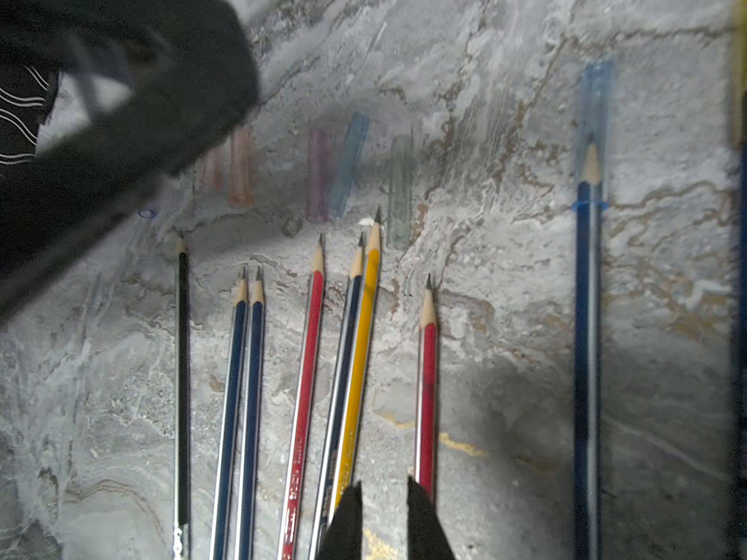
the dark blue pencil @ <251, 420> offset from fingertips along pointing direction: 0.08 m
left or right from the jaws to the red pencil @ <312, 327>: left
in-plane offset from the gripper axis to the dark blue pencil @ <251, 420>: left 0.07 m, then down 0.04 m
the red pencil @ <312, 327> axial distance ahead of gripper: 0.08 m
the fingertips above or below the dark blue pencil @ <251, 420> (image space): below
